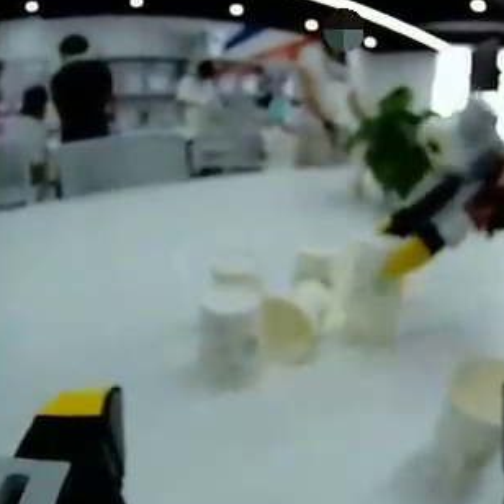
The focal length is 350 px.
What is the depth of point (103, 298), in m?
0.409
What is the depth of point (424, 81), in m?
4.881
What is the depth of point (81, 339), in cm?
32.5
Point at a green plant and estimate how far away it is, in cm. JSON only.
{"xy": [396, 161], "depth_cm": 79.5}
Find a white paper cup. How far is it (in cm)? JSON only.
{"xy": [229, 311], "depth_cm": 27.9}
